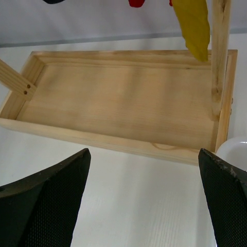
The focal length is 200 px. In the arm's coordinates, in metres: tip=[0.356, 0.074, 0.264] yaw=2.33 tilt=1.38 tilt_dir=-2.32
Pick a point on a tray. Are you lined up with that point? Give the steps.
Tray: pixel (123, 103)
Spot straight below the gripper: (182, 200)
Error right in the image ≈ -0.121 m
Error up in the image ≈ 0.221 m
Image right, in the arm's axes = (cos(yaw), sin(yaw)) = (cos(2.33), sin(2.33)) = (-0.688, 0.725)
Image up, in the arm's axes = (-sin(yaw), cos(yaw)) = (-0.725, -0.688)
Move = error right × image right + error up × image up = -0.121 × (-0.688, 0.725) + 0.221 × (-0.725, -0.688) = (-0.077, -0.240) m
Goal = tip + move = (0.356, 0.074) + (-0.077, -0.240) = (0.279, -0.166) m
Distance to move = √((-0.077)² + (-0.240)²) = 0.252 m
Lined up (within 0.02 m)? 0.252 ≥ 0.02, so no
